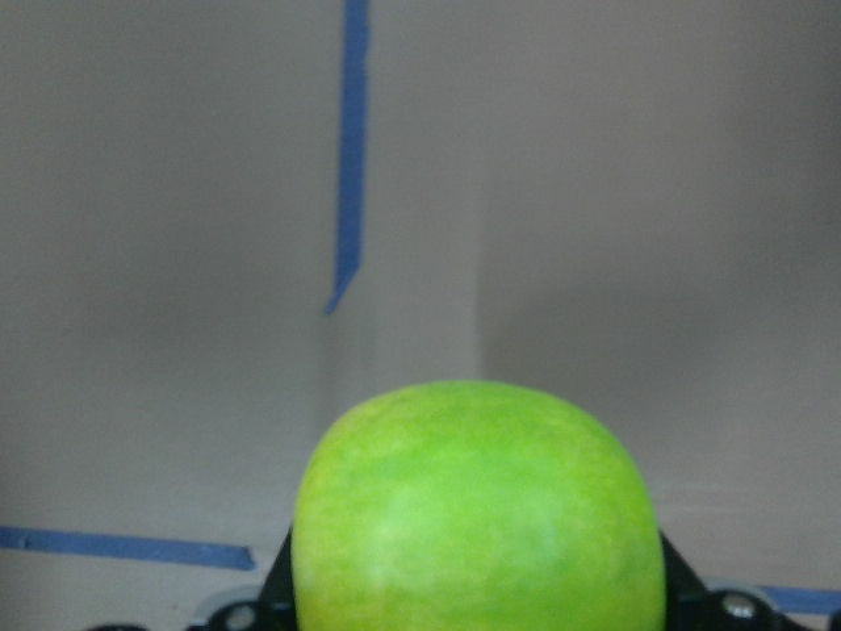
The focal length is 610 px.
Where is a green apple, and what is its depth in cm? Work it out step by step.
Pixel: (463, 505)
Edges: (296, 506), (651, 506)
Size in pixels = 651 - 296 = 355 px
Real size ≈ 8.8 cm
Distance from the camera = focal length * real size / size in pixels = 610 * 8.8 / 355 = 15.1 cm
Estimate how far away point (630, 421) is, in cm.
22.2
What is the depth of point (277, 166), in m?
0.226
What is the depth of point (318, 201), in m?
0.226
